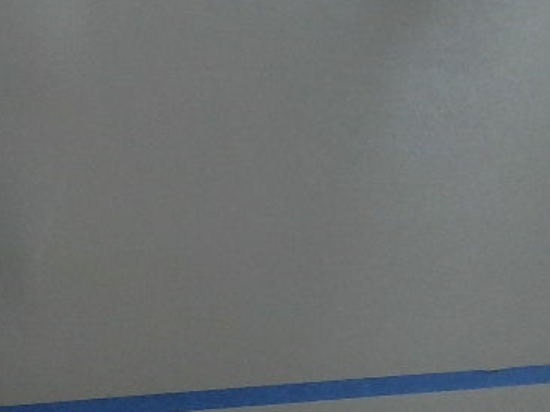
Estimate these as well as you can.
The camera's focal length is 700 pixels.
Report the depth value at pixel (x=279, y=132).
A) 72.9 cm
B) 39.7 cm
B
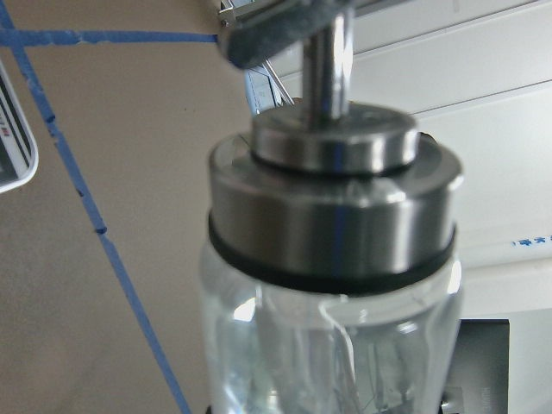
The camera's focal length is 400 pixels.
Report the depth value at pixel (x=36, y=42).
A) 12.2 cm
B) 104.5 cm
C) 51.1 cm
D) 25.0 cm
D
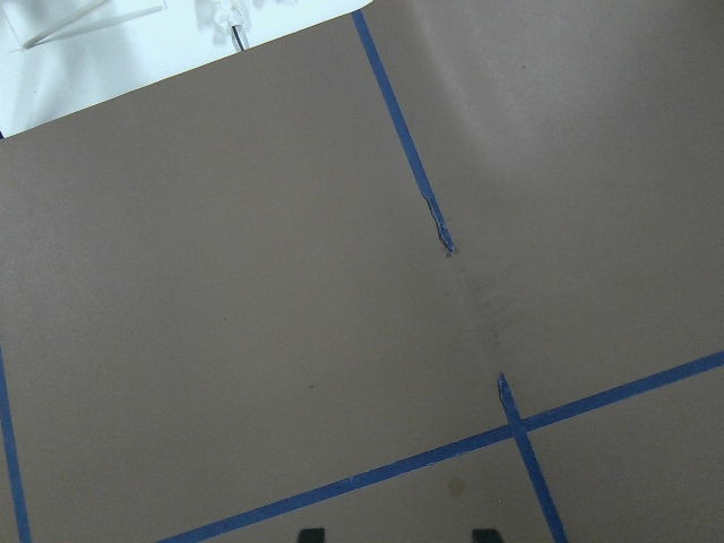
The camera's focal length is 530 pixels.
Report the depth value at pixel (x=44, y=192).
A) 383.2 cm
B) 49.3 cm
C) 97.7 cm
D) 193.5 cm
B
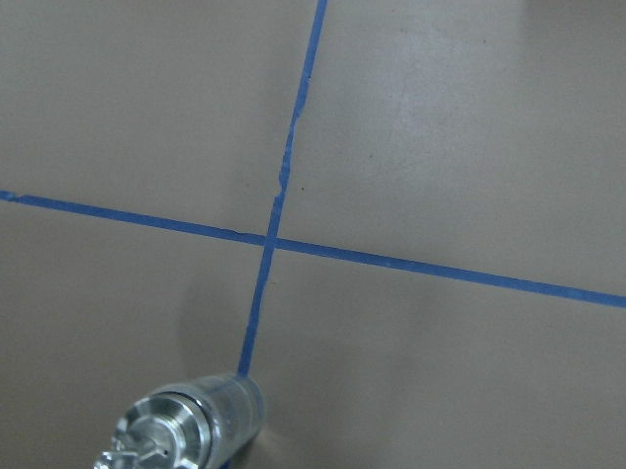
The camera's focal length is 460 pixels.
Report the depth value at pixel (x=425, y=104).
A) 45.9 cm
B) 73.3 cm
A
